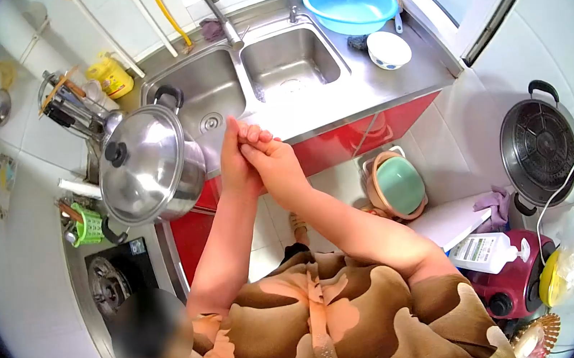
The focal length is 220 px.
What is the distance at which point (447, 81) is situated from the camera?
62.1 cm

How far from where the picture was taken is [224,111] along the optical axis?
929 mm

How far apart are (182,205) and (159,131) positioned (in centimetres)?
17.3

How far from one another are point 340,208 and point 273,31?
0.75 metres

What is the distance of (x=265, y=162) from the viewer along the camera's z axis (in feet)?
0.97

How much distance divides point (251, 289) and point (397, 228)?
208 mm

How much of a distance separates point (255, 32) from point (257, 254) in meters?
1.07

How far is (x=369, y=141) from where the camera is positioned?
125.3 cm

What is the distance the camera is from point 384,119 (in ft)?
3.92

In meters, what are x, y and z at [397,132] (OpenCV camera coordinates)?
(0.655, -0.270, 1.184)

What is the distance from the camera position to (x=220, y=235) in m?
0.31

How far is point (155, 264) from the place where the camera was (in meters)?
0.54

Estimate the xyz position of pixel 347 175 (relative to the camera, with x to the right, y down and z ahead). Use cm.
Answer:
(35.1, -2.0, 125.7)

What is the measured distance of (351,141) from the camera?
49.66 inches

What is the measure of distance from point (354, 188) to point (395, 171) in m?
0.28

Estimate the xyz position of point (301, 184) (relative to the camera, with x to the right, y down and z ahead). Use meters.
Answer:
(0.020, 0.008, 0.296)

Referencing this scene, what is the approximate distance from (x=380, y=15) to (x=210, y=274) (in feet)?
3.07

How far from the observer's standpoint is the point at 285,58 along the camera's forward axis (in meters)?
0.84
